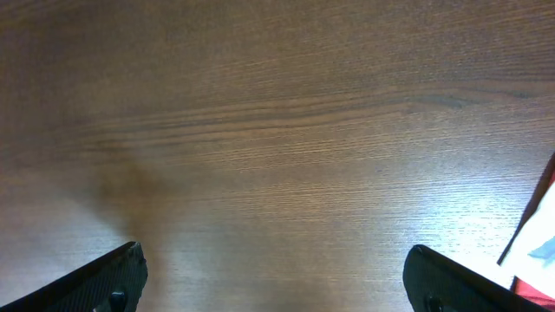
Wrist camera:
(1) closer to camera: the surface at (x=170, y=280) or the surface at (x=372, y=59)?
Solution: the surface at (x=372, y=59)
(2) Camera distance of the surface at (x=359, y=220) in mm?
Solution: 299 mm
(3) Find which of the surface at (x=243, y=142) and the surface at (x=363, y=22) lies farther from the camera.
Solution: the surface at (x=243, y=142)
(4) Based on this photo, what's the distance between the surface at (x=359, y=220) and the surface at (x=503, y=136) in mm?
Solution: 154 mm
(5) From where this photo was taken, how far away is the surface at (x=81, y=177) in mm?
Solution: 363 mm
